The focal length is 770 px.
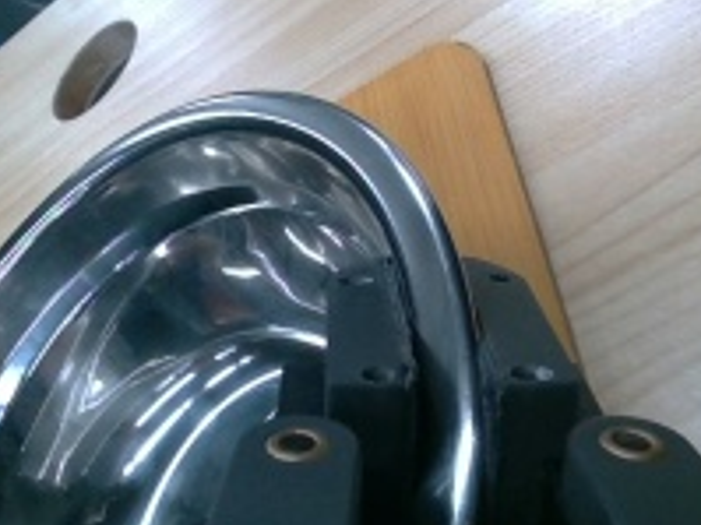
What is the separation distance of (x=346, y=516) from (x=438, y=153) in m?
0.126

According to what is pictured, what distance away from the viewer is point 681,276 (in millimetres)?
132

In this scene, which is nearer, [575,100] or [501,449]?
[501,449]

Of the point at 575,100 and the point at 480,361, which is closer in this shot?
the point at 480,361

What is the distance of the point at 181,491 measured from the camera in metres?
0.157

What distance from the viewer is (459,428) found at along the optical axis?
0.079 m

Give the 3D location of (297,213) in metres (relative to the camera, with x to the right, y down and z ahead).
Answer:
(-0.011, -0.010, 0.161)

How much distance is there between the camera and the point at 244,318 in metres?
0.170

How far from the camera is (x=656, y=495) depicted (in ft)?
0.207

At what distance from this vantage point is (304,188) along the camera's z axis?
0.488ft

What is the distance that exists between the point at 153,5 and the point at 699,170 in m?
0.239

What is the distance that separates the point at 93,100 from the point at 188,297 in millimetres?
161

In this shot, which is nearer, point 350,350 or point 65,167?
point 350,350

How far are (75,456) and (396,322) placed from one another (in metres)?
0.112

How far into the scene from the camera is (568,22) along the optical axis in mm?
175

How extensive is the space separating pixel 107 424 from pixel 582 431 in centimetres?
12.8

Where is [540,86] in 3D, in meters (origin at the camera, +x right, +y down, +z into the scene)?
(0.042, -0.039, 0.171)

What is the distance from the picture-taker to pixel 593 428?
73 mm

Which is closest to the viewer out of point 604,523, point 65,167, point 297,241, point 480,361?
point 604,523

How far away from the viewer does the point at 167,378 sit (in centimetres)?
17.3

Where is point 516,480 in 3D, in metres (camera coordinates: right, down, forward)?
(0.017, 0.022, 0.078)

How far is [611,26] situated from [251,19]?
5.20 inches

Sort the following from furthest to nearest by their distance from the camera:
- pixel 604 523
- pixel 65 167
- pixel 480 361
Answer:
pixel 65 167 → pixel 480 361 → pixel 604 523
